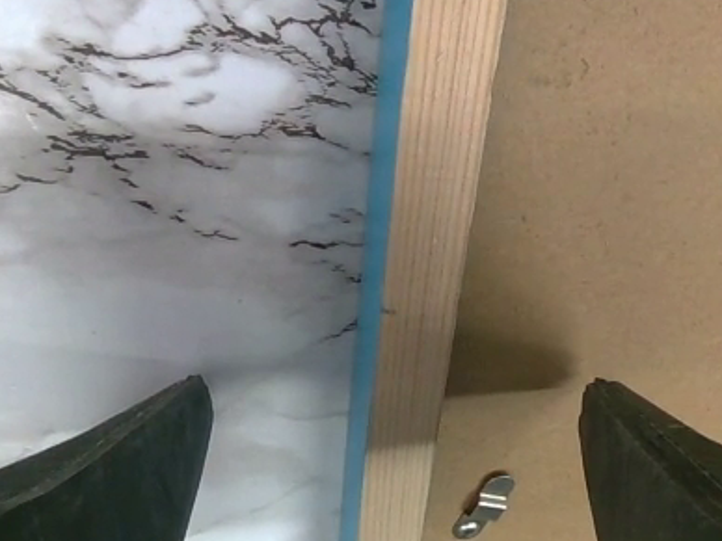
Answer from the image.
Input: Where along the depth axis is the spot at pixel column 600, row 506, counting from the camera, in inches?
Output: 5.0
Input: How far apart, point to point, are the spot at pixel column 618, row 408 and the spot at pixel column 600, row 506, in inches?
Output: 0.8
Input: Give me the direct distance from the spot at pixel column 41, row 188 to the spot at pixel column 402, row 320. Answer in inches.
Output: 2.6
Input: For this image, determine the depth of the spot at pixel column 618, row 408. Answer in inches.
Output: 4.7
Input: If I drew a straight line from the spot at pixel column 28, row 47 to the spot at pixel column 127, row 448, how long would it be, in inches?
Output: 2.5
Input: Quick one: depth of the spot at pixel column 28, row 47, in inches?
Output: 4.7
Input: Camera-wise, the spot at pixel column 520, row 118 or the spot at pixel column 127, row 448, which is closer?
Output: spot at pixel column 127, row 448
